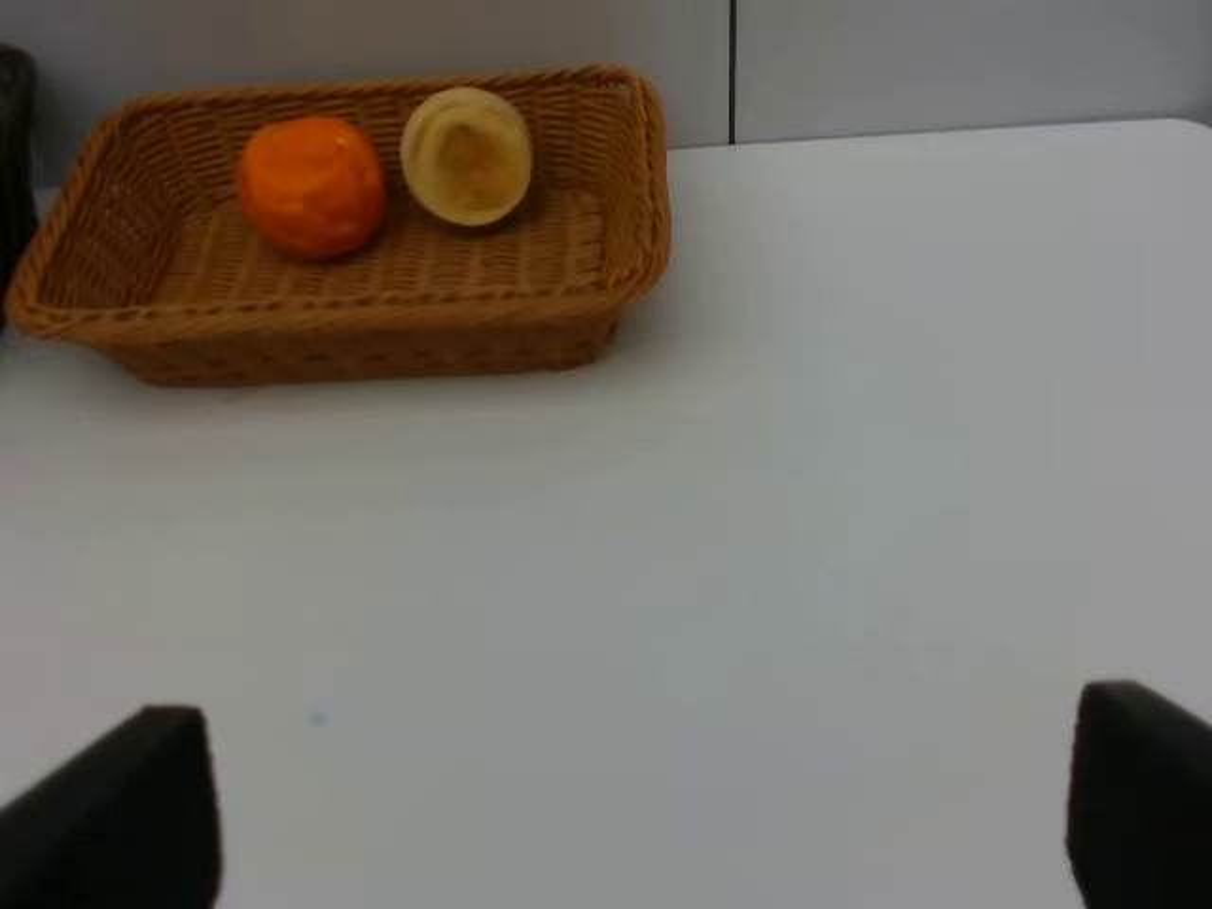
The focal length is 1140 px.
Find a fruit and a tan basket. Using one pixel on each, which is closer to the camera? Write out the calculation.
Fruit: pixel (466, 156), depth ≈ 56.2 cm
Tan basket: pixel (341, 351), depth ≈ 51.1 cm
Depths: 51.1 < 56.2
Closer: tan basket
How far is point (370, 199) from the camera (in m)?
0.569
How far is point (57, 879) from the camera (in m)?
0.089
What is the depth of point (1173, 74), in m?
0.639
